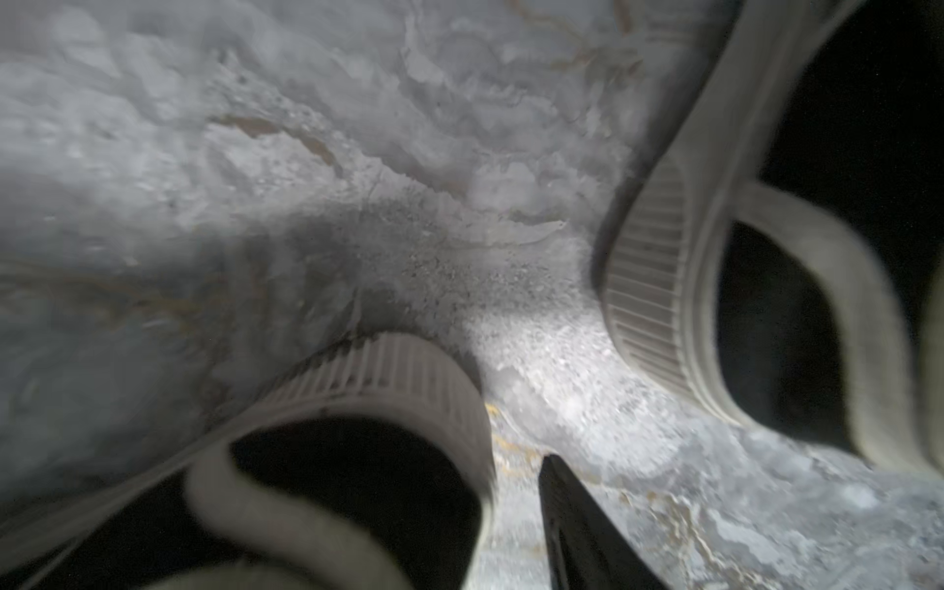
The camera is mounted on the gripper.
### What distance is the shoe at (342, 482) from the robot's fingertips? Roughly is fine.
4 cm

